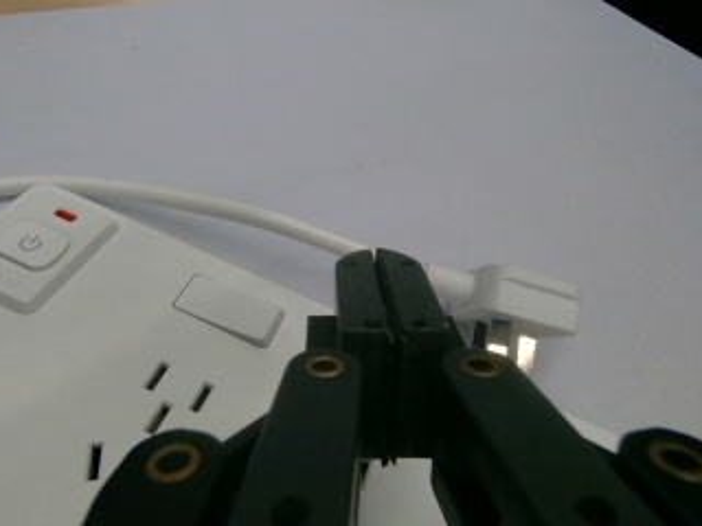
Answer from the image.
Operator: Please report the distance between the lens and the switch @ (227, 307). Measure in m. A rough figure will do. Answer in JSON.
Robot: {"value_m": 0.14}
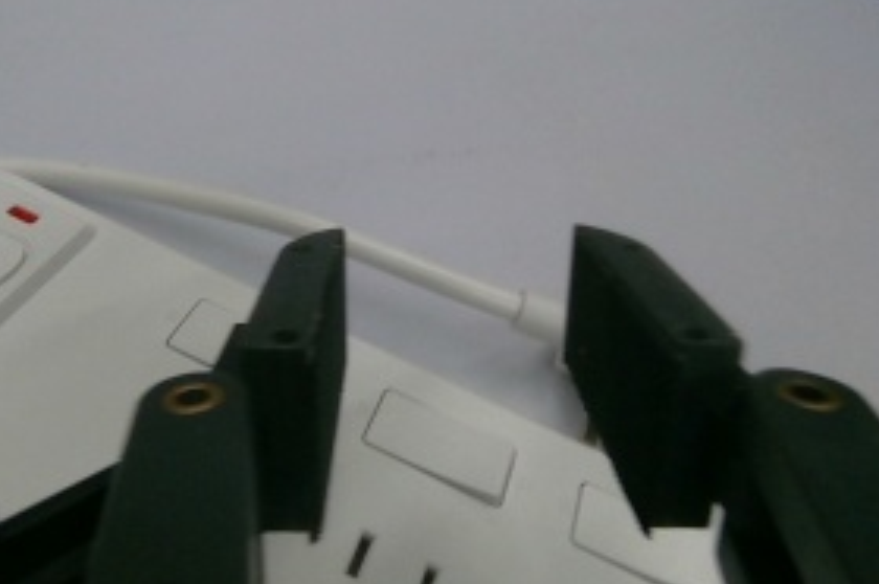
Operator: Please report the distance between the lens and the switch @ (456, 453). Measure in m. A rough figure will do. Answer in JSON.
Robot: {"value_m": 0.13}
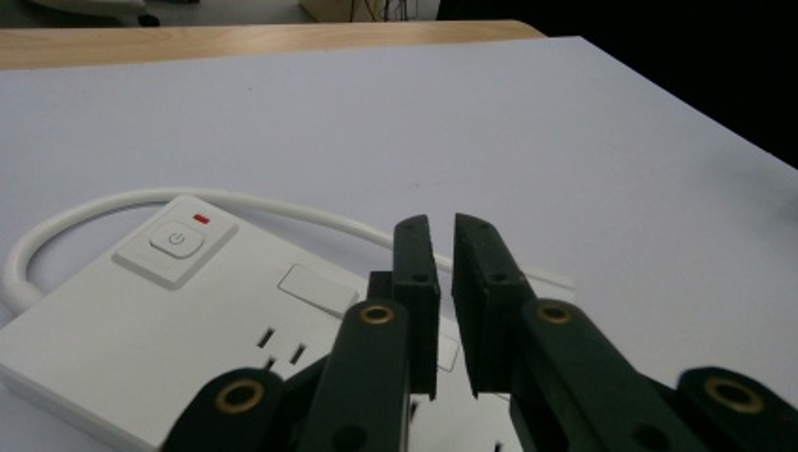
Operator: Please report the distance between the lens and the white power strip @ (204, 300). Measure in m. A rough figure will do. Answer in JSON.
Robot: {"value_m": 0.15}
